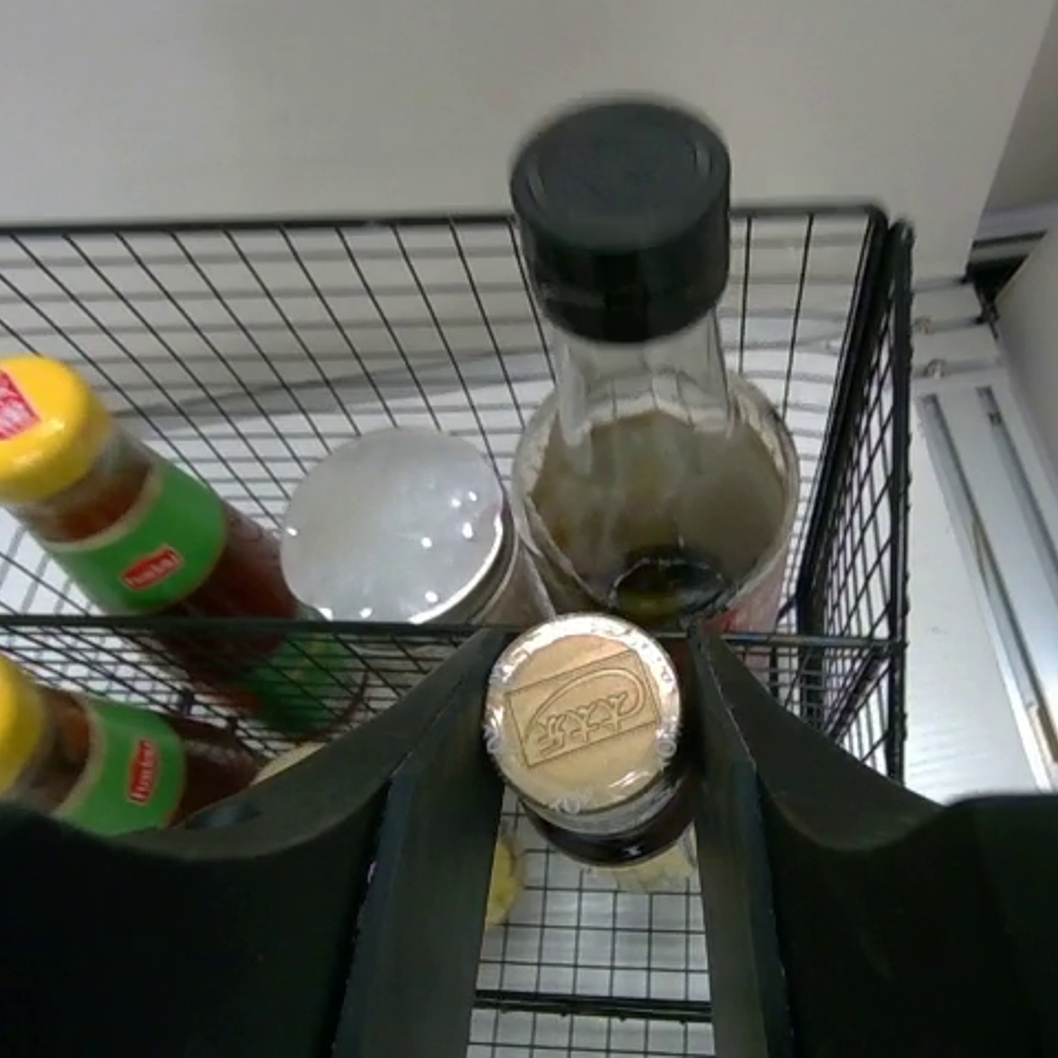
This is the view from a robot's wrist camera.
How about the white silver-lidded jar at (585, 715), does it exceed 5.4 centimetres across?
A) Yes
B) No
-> B)
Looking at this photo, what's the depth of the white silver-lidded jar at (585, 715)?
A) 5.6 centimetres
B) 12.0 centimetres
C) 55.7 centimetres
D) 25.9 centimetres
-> B)
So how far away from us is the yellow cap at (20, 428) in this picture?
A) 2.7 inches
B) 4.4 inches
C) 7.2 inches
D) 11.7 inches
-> C)
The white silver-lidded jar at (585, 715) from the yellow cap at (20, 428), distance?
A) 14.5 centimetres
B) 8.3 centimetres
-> A)
